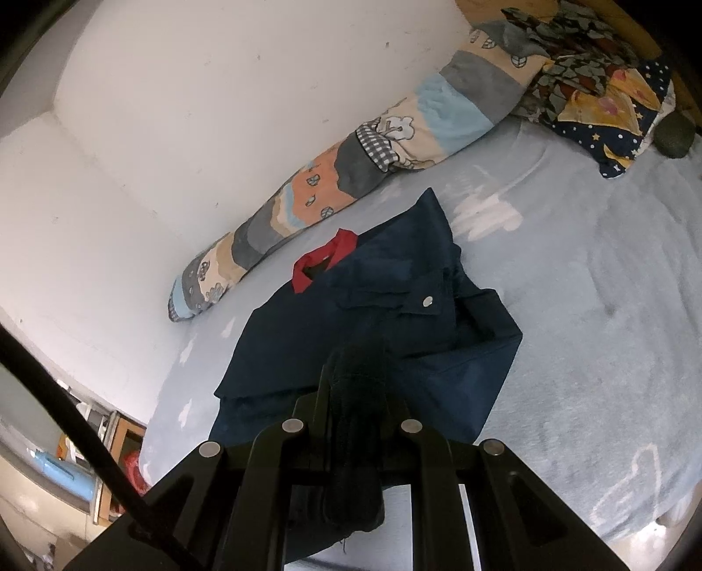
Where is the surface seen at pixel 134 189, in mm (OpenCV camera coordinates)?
(-1272, -672, 1137)

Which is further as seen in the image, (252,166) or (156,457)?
(252,166)

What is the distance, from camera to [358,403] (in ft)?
0.302

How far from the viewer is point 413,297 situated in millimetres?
335

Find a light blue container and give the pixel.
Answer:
[65,469]

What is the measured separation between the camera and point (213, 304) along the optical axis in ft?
3.522

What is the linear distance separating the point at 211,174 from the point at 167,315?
767 mm

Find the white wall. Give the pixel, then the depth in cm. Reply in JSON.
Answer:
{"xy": [198, 109], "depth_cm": 89.3}

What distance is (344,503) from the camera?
67 millimetres

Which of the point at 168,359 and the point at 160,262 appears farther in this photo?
the point at 160,262

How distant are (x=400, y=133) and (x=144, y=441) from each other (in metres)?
1.425

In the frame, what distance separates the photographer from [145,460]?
67.5cm

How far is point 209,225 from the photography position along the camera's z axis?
1396 mm

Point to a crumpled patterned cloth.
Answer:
(566, 48)

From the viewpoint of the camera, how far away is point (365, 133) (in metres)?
0.588

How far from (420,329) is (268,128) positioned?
3.875ft

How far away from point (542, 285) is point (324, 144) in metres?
1.149

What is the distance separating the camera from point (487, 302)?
0.255m

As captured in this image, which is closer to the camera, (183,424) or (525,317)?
(525,317)

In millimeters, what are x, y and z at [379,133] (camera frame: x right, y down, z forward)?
(82, -423, 581)

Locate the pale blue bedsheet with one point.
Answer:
[592, 307]
